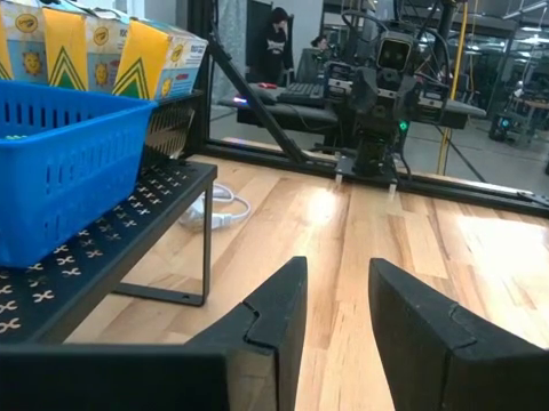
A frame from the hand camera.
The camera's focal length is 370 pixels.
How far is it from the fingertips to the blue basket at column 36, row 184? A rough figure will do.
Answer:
5 inches.
